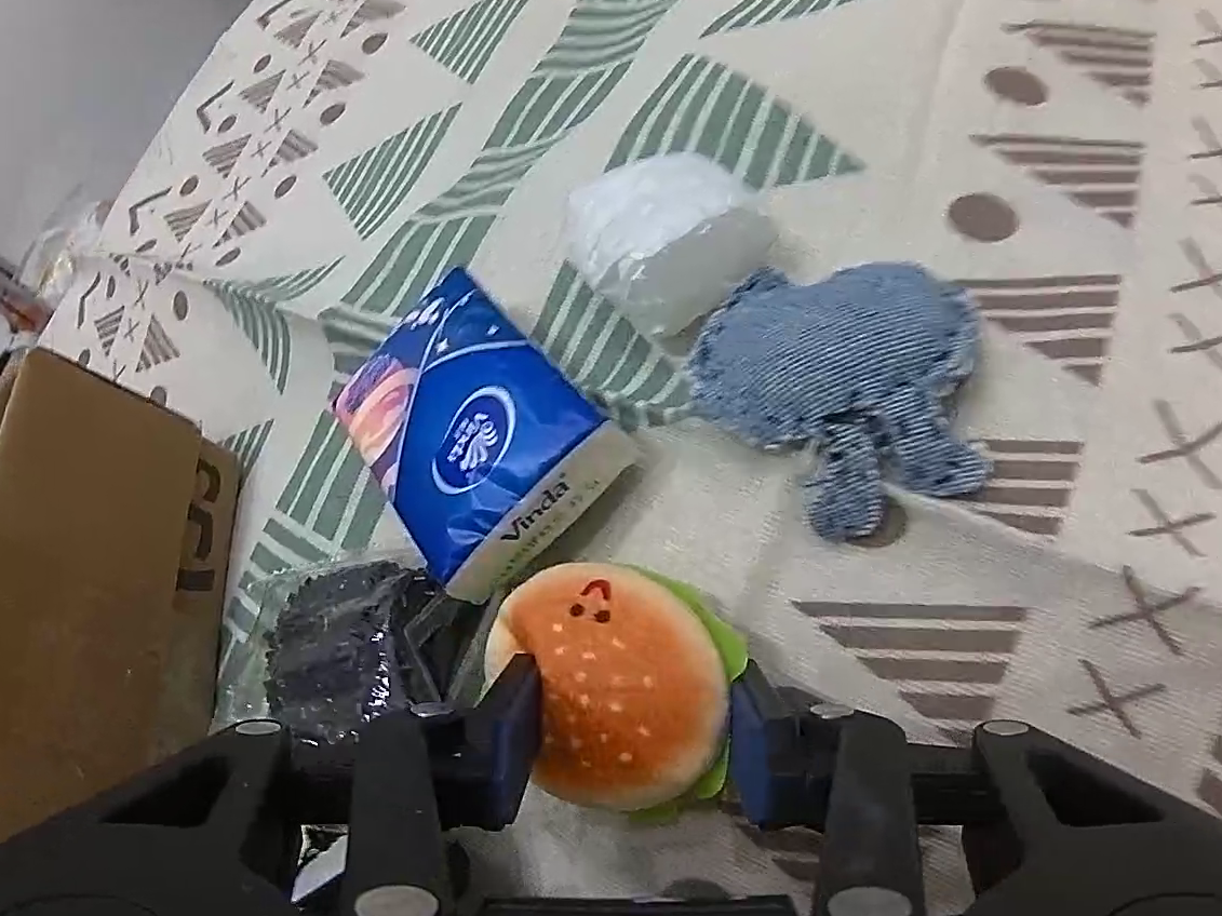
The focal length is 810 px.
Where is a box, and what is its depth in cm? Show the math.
Position in the image: (477, 438)
Edges: (395, 509), (547, 361)
Apparent size = √((547 - 395)² + (509 - 361)²) = 212 px
Real size ≈ 4.8 cm
Depth = focal length × real size / apparent size = 810 × 4.8 / 212 = 18.3 cm
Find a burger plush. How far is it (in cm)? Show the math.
Position in the image: (639, 667)
Edges: (587, 804), (631, 569)
Apparent size = √((631 - 587)² + (804 - 569)²) = 239 px
Real size ≈ 4.1 cm
Depth = focal length × real size / apparent size = 810 × 4.1 / 239 = 13.9 cm
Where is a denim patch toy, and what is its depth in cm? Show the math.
Position in the image: (848, 364)
Edges: (698, 412), (949, 393)
Apparent size = √((949 - 698)² + (412 - 393)²) = 252 px
Real size ≈ 5.3 cm
Depth = focal length × real size / apparent size = 810 × 5.3 / 252 = 17.0 cm
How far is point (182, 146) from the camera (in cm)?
44.6
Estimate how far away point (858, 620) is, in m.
0.157
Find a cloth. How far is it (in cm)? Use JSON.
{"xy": [1095, 48], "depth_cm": 17.8}
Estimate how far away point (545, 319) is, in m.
0.215
